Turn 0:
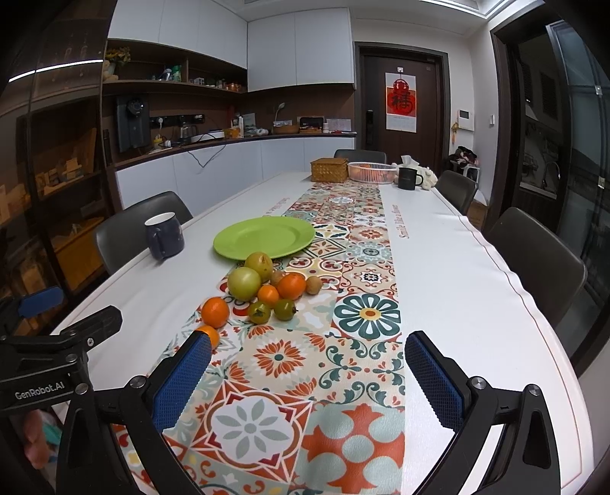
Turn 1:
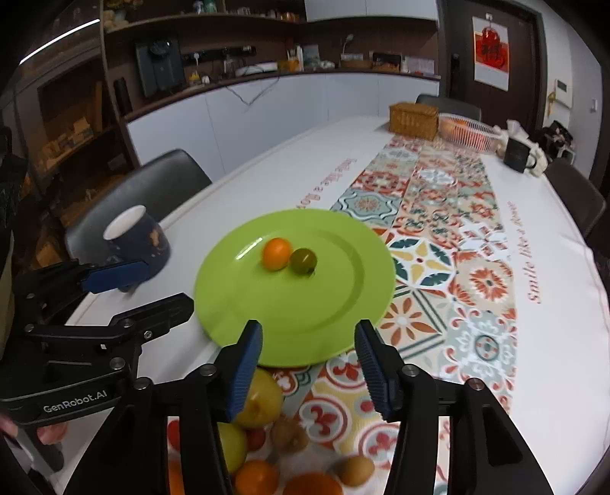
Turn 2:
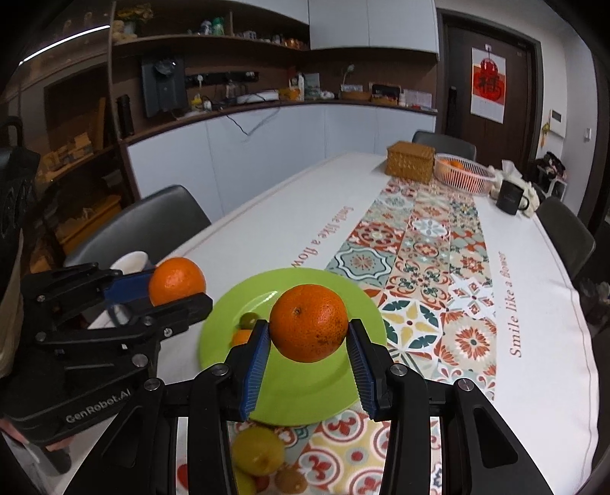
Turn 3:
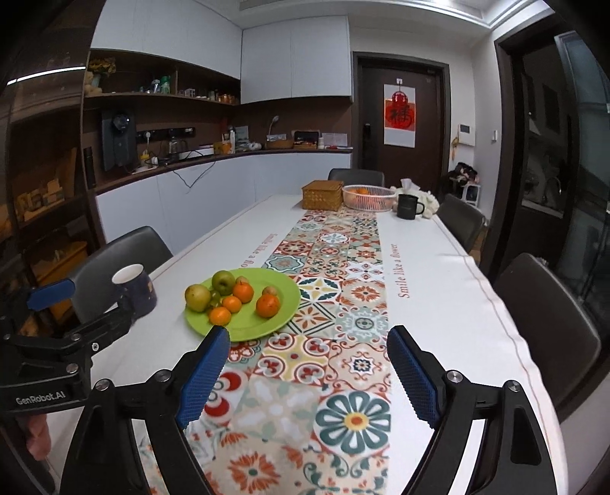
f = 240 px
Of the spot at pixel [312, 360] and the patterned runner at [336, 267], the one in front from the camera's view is the spot at pixel [312, 360].
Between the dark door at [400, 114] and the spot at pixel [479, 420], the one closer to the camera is the spot at pixel [479, 420].
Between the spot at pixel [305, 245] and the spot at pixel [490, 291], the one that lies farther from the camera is the spot at pixel [305, 245].
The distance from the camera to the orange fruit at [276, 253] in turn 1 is 263 millimeters.
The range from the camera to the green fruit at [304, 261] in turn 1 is 251 millimeters.
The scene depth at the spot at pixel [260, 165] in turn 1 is 536 millimeters.
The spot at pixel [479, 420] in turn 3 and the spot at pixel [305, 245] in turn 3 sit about 601 millimeters from each other.
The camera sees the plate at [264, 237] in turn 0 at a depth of 527 millimeters.
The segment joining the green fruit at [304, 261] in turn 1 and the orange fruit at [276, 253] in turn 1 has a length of 34 millimeters.
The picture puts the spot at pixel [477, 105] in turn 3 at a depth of 1451 millimeters.
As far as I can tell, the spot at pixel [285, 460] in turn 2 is 165 millimeters from the camera.
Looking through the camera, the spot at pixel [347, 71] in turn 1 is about 1371 millimeters away.
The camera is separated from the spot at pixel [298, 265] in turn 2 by 389 millimeters.
